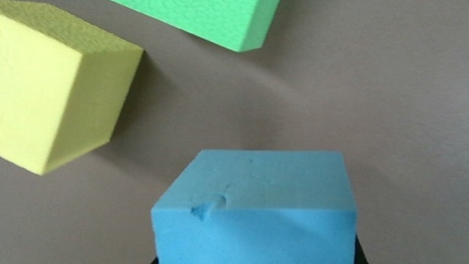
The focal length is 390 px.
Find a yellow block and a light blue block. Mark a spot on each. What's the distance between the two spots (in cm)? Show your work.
Yellow block: at (49, 76), depth ≈ 16.9 cm
Light blue block: at (254, 227), depth ≈ 11.1 cm
Difference across the image ≈ 10.7 cm
Depth difference = 16.9 − 11.1 = 5.8 cm
Distance = √(difference across the image² + depth difference²) = √(10.7² + 5.8²) = 12.2 cm
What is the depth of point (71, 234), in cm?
24.8
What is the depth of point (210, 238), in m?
0.113
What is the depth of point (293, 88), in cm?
22.1
